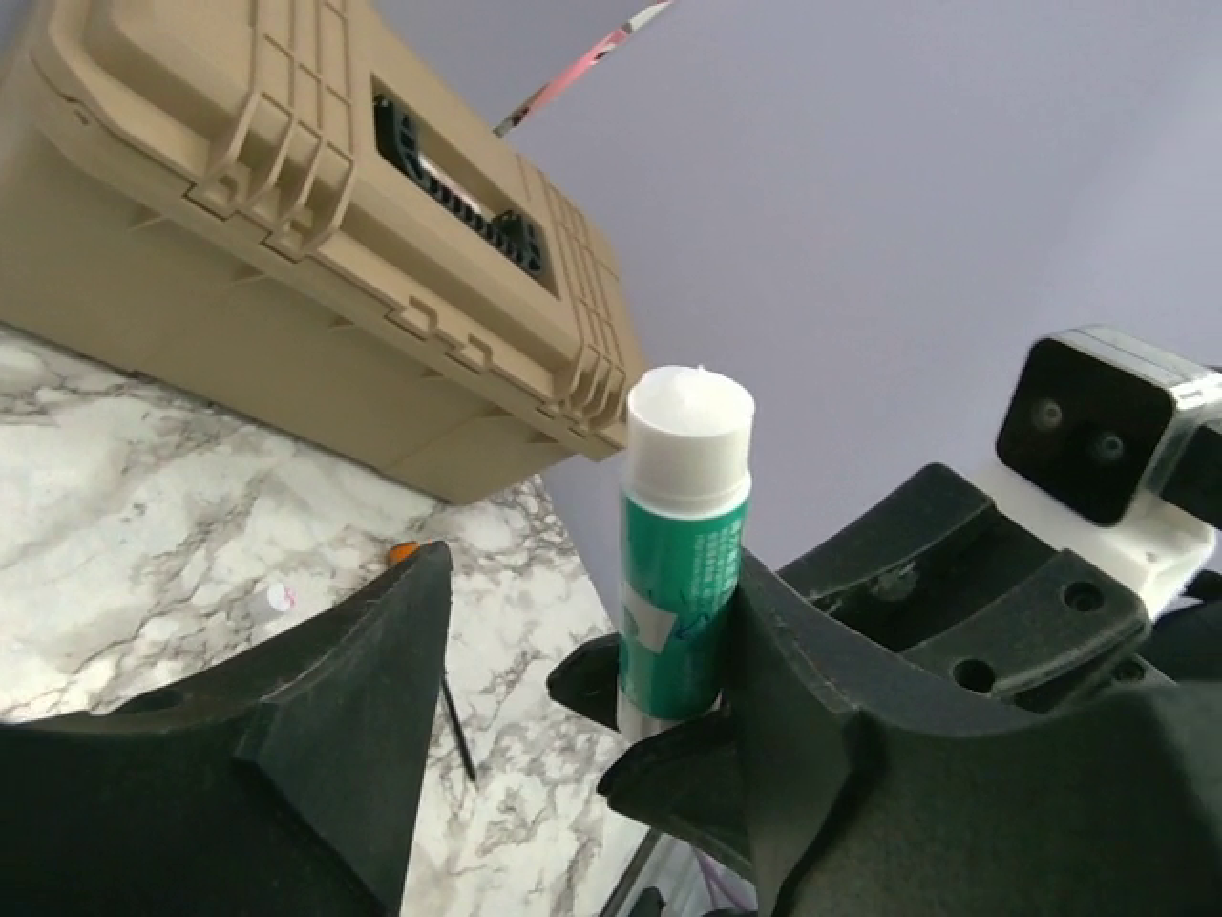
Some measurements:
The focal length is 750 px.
> Say the depth of the tan toolbox. I need it in centimetres.
Around 35.3cm
> the green-and-white glue stick, width
I need it in centimetres.
Around 1.8cm
